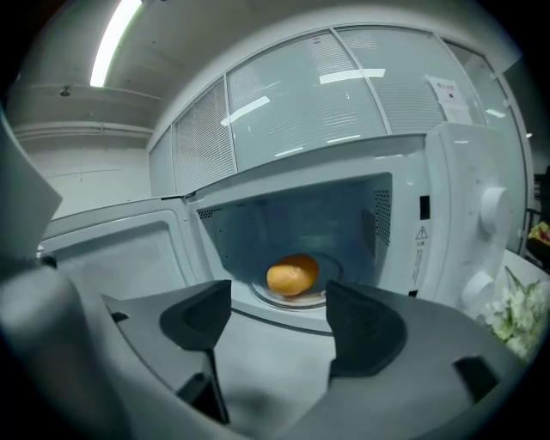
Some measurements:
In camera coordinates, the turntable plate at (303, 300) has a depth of 18.6 cm.
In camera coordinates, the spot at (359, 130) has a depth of 58.4 cm.
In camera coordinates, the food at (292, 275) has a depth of 18.4 cm.
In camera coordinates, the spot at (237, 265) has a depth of 30.1 cm.
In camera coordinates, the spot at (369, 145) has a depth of 9.2 cm.
